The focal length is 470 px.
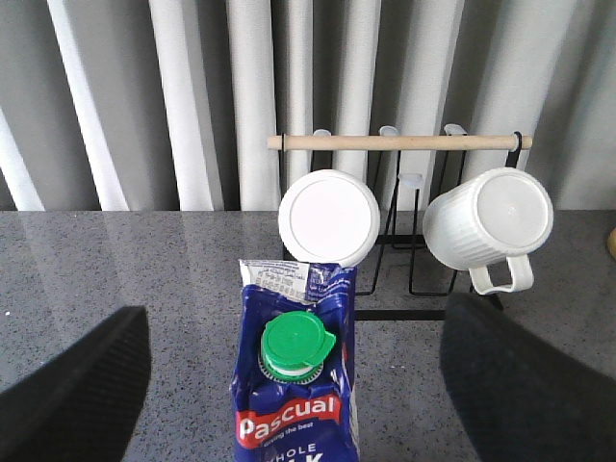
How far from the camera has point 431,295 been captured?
0.508 m

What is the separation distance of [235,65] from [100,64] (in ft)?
0.498

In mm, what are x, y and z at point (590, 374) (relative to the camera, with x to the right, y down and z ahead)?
(43, 25, 72)

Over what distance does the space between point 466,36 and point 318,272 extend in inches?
16.23

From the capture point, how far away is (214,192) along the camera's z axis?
638 mm

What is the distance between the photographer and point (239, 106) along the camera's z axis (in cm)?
56.2

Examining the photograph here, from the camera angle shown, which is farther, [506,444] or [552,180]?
[552,180]

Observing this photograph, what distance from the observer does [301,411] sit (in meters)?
0.223

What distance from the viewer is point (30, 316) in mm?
489

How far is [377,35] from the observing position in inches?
20.31

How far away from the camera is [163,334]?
47.0 cm

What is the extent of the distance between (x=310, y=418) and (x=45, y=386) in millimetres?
175

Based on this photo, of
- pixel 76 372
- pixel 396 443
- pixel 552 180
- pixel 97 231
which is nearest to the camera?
pixel 76 372

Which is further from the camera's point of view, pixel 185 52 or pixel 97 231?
pixel 97 231

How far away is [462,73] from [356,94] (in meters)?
0.135

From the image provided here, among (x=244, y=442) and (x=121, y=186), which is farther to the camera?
(x=121, y=186)

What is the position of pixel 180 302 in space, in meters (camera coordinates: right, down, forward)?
(-0.137, 0.099, 0.507)

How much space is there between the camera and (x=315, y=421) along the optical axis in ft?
0.747

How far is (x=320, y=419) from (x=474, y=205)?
0.761ft

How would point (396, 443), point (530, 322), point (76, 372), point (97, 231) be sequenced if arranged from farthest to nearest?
point (97, 231) > point (530, 322) > point (396, 443) > point (76, 372)

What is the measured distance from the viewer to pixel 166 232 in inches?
24.02

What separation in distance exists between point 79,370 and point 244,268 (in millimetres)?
172

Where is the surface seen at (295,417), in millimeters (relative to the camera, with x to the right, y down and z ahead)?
(-6, 98, 224)
